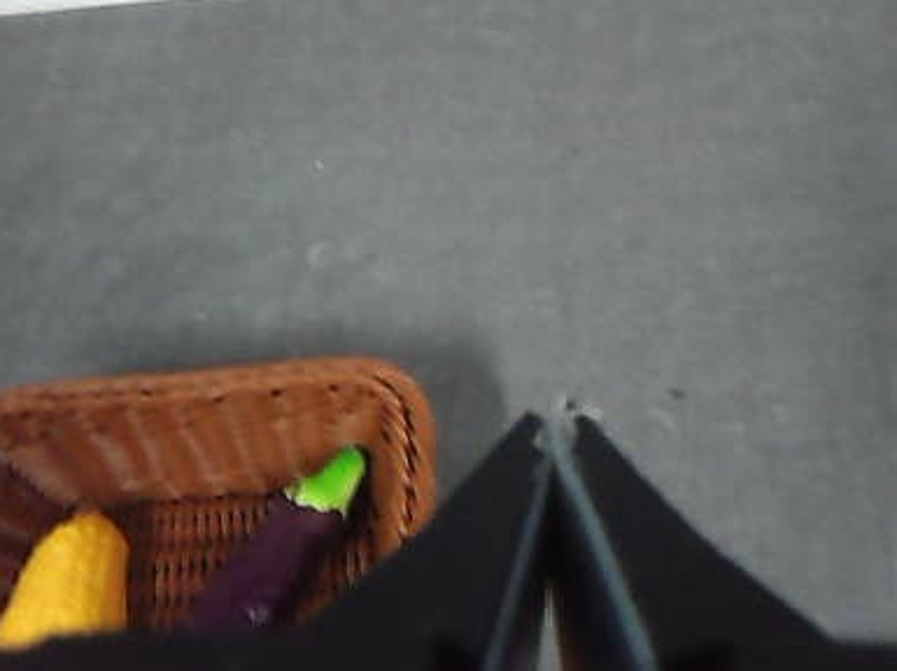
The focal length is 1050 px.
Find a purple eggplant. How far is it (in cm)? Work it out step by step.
Pixel: (255, 590)
Edge pixels: (260, 526), (316, 571)
Size in pixels = sqrt((316 - 260)**2 + (571 - 526)**2) = 72 px
Actual size ~ 2.8 cm
Distance = focal length * actual size / size in pixels = 1050 * 2.8 / 72 = 40.8 cm
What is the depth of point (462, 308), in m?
0.492
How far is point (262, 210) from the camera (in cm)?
53.3
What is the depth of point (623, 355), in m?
0.472
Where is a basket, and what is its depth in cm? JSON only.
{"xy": [182, 455], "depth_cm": 42.8}
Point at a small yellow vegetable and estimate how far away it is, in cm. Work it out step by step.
Pixel: (73, 578)
Edge pixels: (19, 578), (124, 578)
Size in pixels = 124 - 19 = 105 px
Actual size ~ 3.8 cm
Distance = focal length * actual size / size in pixels = 1050 * 3.8 / 105 = 38.0 cm
